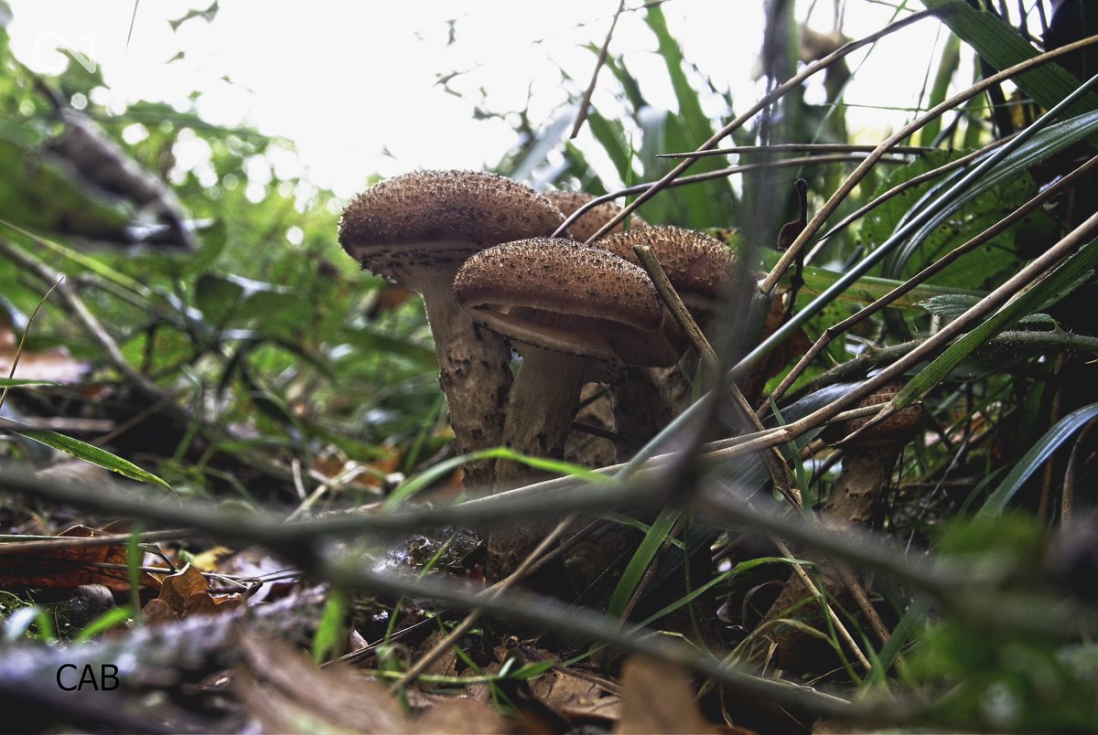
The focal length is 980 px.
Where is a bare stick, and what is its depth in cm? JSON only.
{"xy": [752, 113], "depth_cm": 28.7}
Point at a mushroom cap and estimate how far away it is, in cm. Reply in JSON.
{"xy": [438, 221], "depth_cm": 31.3}
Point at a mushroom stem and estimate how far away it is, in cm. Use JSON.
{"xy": [533, 437], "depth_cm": 32.1}
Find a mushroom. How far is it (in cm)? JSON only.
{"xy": [555, 346], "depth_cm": 30.6}
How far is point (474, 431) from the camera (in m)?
0.337
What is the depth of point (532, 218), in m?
0.320
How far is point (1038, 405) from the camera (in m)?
0.295
